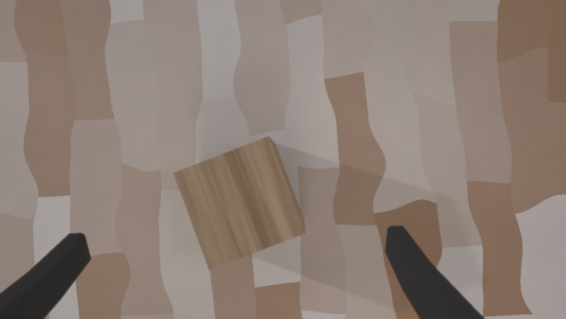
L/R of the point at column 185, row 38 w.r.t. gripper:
left
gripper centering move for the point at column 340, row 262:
right 4.6 cm; down 5.0 cm
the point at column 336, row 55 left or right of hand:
right
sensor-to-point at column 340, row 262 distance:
19.4 cm
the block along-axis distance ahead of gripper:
3.1 cm
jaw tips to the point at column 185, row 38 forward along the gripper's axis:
10.5 cm
